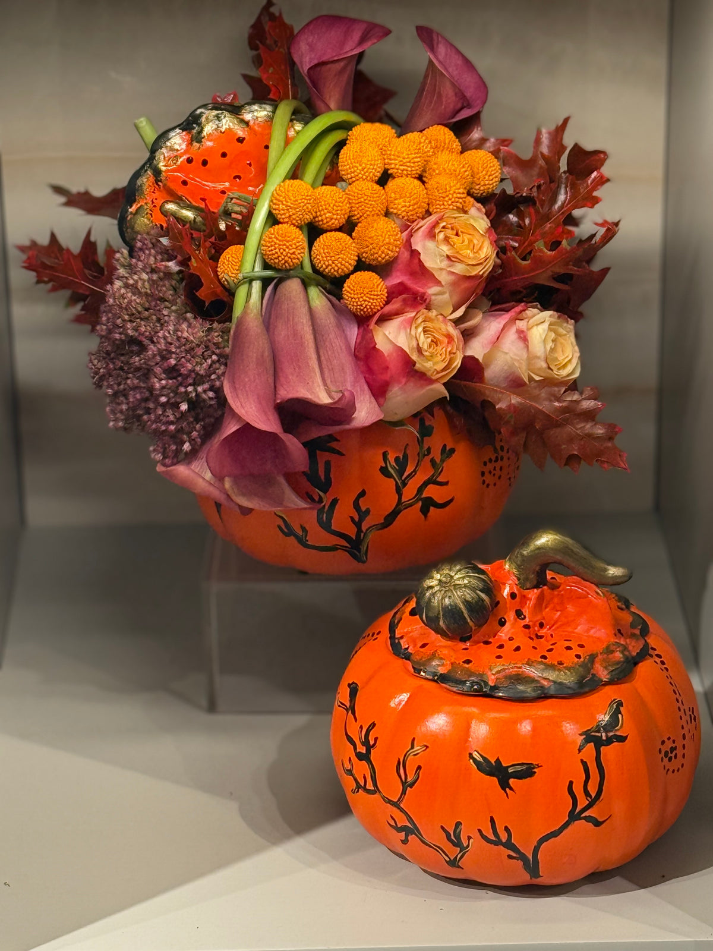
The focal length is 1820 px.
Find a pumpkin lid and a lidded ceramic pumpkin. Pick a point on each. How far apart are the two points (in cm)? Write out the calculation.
Pumpkin lid: pixel (522, 624), depth ≈ 98.6 cm
Lidded ceramic pumpkin: pixel (517, 722), depth ≈ 95.7 cm
Difference in the image plane ≈ 5.0 cm
Depth difference = 98.6 - 95.7 = 2.9 cm
Distance = √(difference in the image plane² + depth difference²) = √(5.0² + 2.9²) = 5.8 cm
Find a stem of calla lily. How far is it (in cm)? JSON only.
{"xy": [277, 179], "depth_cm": 103.6}
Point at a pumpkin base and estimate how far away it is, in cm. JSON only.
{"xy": [380, 499], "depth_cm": 107.9}
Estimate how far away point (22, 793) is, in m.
1.106
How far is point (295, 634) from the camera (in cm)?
119.5
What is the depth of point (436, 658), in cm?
97.9
